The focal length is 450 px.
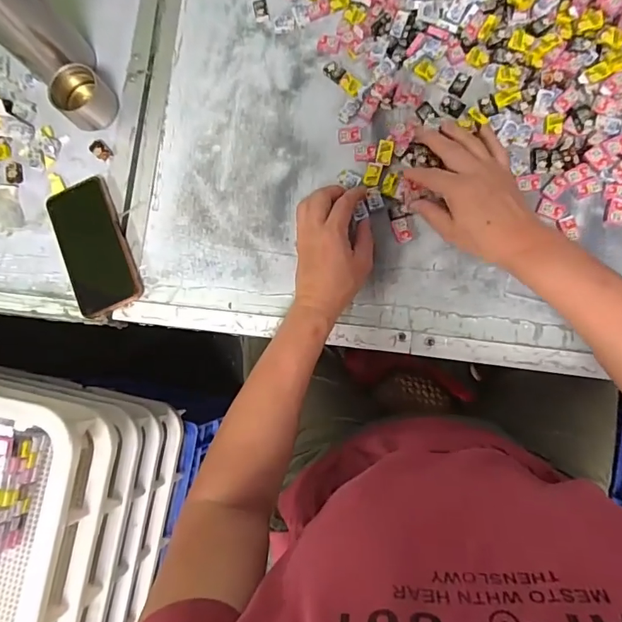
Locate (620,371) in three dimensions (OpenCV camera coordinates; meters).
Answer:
(0.257, 0.050, 0.375)

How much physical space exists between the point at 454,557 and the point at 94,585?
48.2 cm

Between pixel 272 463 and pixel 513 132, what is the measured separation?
17.03 inches

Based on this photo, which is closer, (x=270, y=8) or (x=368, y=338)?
(x=368, y=338)

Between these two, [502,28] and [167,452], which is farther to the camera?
[167,452]

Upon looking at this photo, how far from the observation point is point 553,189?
48.8 cm

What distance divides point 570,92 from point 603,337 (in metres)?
0.290

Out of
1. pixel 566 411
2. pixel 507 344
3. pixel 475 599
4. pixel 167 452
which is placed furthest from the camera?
pixel 167 452

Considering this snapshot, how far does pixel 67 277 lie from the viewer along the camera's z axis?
552 mm

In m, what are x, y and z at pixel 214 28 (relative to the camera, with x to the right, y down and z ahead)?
(-0.123, -0.359, 0.571)

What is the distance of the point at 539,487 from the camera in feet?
1.063

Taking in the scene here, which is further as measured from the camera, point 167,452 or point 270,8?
point 167,452

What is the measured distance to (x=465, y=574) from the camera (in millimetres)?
241

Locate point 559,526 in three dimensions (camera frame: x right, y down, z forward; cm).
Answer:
(15.1, 13.0, 27.3)

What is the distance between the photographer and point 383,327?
0.506 metres

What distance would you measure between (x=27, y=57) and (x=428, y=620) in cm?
67.6

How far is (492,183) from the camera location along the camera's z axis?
1.403 feet

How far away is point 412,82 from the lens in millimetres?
523

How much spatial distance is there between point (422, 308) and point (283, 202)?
20.6 centimetres

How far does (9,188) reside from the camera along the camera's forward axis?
0.573m

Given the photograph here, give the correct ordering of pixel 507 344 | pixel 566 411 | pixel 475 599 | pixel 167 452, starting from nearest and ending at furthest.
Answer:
pixel 475 599 < pixel 507 344 < pixel 566 411 < pixel 167 452

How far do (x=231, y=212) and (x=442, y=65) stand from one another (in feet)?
0.978

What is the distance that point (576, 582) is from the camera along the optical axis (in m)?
0.229
